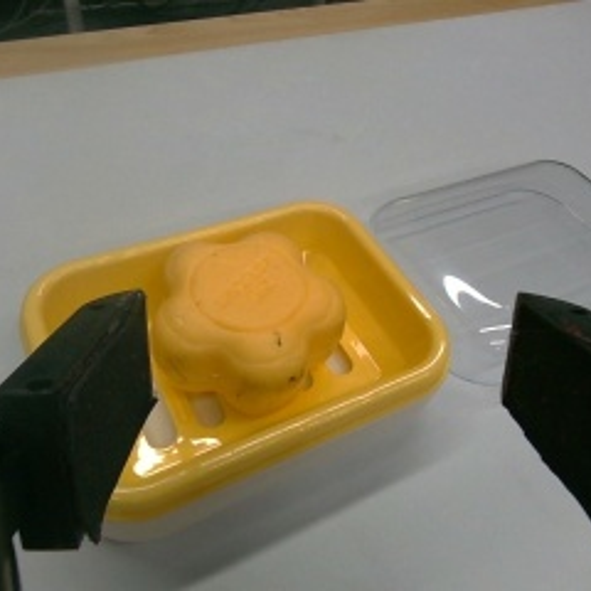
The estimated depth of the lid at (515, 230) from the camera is 27.6 centimeters.
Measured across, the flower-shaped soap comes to 5.7 centimeters.
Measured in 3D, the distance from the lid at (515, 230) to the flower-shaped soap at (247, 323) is 17.9 centimeters.
